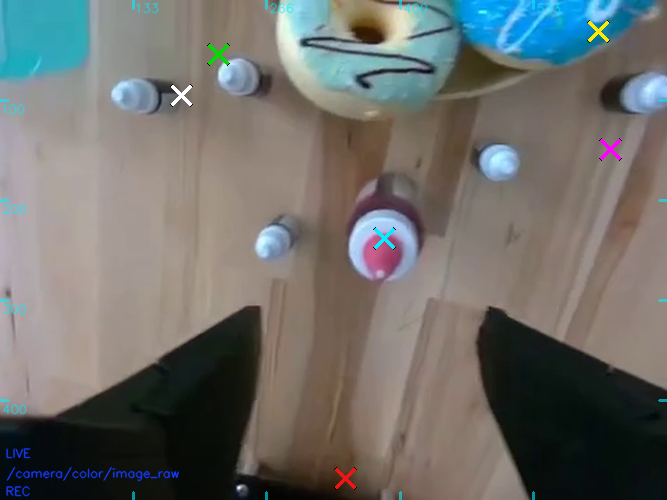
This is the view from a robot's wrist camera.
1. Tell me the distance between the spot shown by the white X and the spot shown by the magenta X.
24.3 cm
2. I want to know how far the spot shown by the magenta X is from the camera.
24.1 cm
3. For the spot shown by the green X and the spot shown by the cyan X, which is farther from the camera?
the spot shown by the green X
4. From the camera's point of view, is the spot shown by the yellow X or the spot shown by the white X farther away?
the spot shown by the white X
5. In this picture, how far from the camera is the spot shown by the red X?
33.0 cm
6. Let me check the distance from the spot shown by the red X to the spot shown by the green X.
29.9 cm
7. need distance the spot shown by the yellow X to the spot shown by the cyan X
12.1 cm
